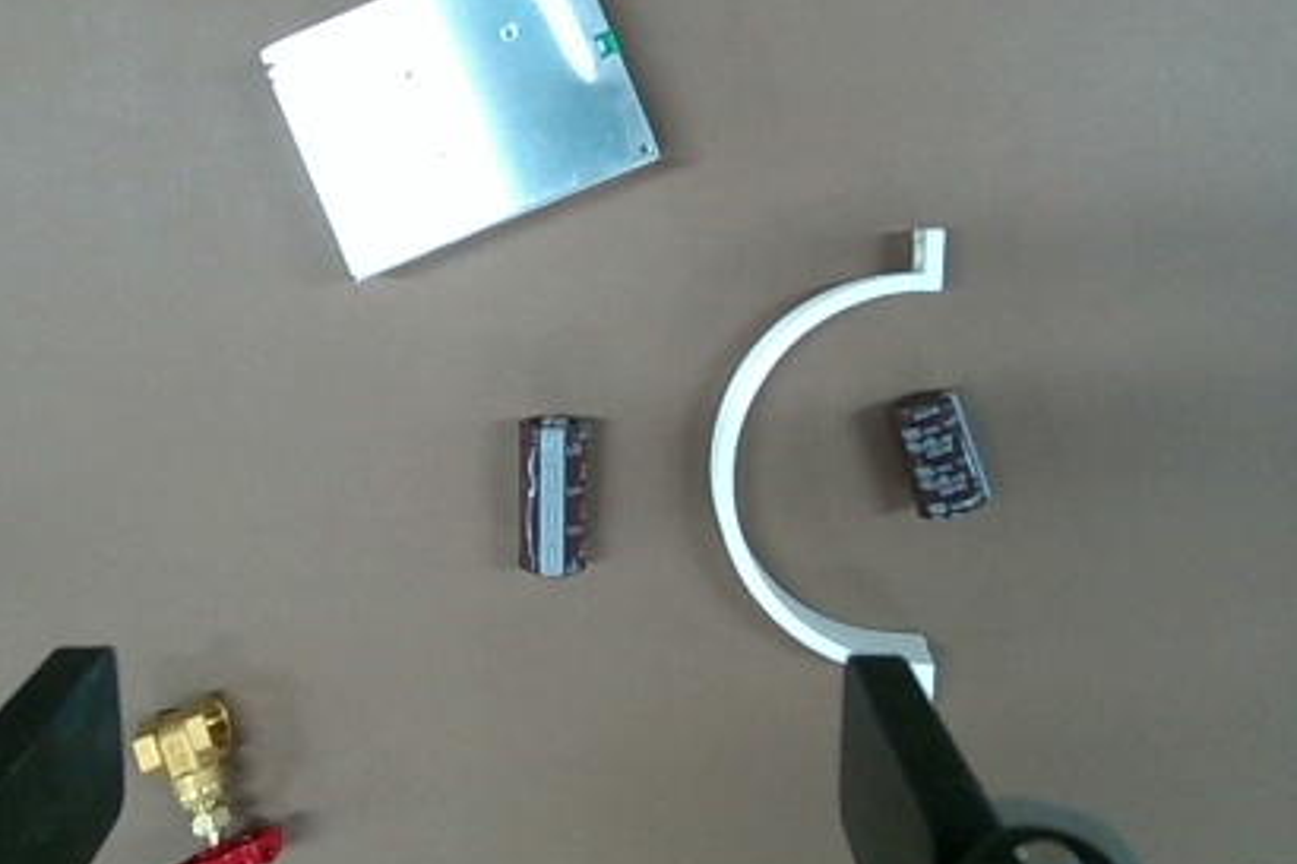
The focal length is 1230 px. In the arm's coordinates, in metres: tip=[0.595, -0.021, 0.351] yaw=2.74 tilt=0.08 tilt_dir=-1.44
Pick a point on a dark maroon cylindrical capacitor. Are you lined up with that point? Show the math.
Dark maroon cylindrical capacitor: pixel (552, 441)
Going straight down, the gripper lands at: (567, 383)
Gap right in the image ≈ -0.006 m
Gap up in the image ≈ -0.019 m
Image right, in the arm's axes = (cos(yaw), sin(yaw)) = (cos(2.74), sin(2.74)) = (-0.920, 0.391)
Image up, in the arm's axes = (-sin(yaw), cos(yaw)) = (-0.391, -0.920)
Move = gap right · image right + gap up · image up = -0.006 · (-0.920, 0.391) + (-0.019) · (-0.391, -0.920) = (0.013, 0.015) m
Target = tip + move = (0.595, -0.021) + (0.013, 0.015) = (0.608, -0.006) m
Length of the move = √(0.013² + 0.015²) = 0.01985 m
Lined up (within 0.02 m)? 0.01985 < 0.02, so yes
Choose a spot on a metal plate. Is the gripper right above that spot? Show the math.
Metal plate: pixel (460, 102)
Going straight down, the gripper lands at: (567, 383)
Gap right in the image ≈ -0.039 m
Gap up in the image ≈ 0.116 m
Image right, in the arm's axes = (cos(yaw), sin(yaw)) = (cos(2.74), sin(2.74)) = (-0.920, 0.391)
Image up, in the arm's axes = (-sin(yaw), cos(yaw)) = (-0.391, -0.920)
Move = gap right · image right + gap up · image up = -0.039 · (-0.920, 0.391) + 0.116 · (-0.391, -0.920) = (-0.009, -0.122) m
Target = tip + move = (0.595, -0.021) + (-0.009, -0.122) = (0.586, -0.143) m
Length of the move = √((-0.009)² + (-0.122)²) = 0.122 m
Lined up (within 0.02 m)? 0.122 ≥ 0.02, so no
